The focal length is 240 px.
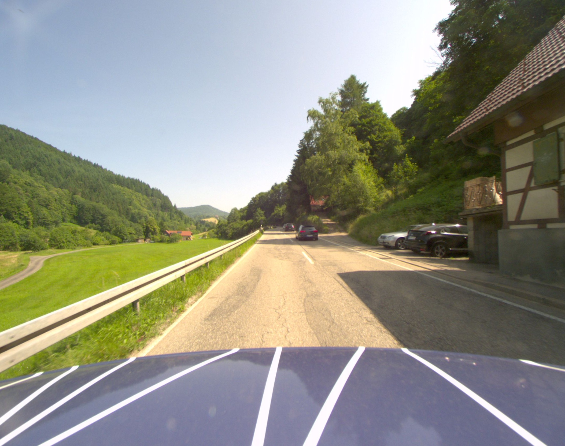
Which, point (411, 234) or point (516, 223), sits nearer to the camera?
point (516, 223)

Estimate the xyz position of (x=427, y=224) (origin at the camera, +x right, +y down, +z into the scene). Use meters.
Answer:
(9.42, 0.12, 15.94)

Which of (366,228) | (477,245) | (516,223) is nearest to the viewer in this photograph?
(516,223)

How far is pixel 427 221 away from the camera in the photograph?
16144 mm

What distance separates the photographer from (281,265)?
33.1 ft

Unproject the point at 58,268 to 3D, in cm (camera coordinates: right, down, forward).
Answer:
(-5404, 1107, 5813)

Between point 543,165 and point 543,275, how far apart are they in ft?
7.97

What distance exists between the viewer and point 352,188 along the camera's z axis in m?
33.2

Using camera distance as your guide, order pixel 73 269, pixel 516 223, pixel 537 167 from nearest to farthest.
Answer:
pixel 537 167
pixel 516 223
pixel 73 269

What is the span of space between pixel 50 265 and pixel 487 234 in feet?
288

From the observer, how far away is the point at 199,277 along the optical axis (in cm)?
652

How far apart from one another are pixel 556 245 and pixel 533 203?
1.07m

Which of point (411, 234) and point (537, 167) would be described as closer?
point (537, 167)

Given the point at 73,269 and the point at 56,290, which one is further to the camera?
the point at 73,269

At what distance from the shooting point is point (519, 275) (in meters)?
5.87

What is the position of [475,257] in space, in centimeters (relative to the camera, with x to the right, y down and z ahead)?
(768, 138, 978)

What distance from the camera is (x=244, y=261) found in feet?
37.2

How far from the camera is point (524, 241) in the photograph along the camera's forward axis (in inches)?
229

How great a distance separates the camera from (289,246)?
18440 mm

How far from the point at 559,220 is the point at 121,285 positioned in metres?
45.4

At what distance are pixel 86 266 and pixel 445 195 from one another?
75370 millimetres

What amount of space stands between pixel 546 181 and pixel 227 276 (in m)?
8.48

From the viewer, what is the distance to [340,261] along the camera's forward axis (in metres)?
11.0
